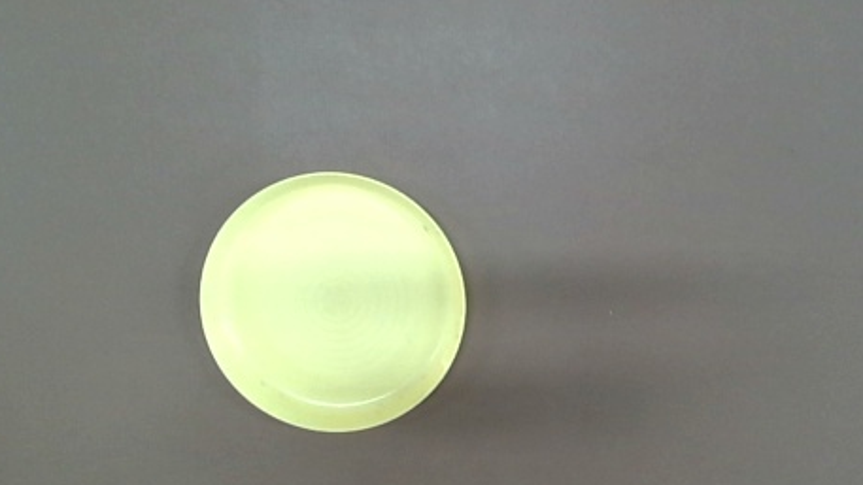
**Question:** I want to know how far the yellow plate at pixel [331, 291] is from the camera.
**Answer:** 525 millimeters

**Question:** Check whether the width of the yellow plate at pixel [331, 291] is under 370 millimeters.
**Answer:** yes

